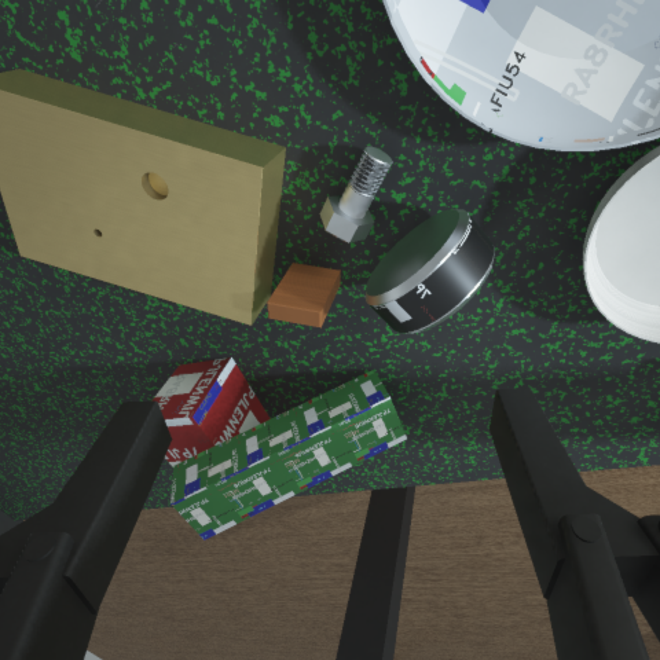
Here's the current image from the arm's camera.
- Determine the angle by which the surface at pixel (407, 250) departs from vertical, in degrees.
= 0
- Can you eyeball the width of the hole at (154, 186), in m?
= 0.019
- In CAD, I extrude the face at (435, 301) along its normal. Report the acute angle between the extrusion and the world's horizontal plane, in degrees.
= 78
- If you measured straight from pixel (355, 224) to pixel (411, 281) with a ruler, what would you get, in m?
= 0.068
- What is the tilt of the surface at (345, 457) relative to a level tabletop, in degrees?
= 30
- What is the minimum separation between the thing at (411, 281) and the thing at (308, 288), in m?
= 0.032
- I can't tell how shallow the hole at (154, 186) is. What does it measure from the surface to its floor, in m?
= 0.008
